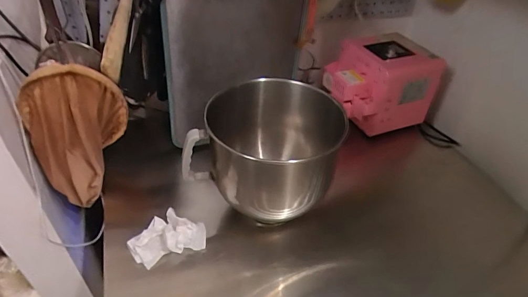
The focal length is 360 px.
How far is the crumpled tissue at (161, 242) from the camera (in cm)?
62.5
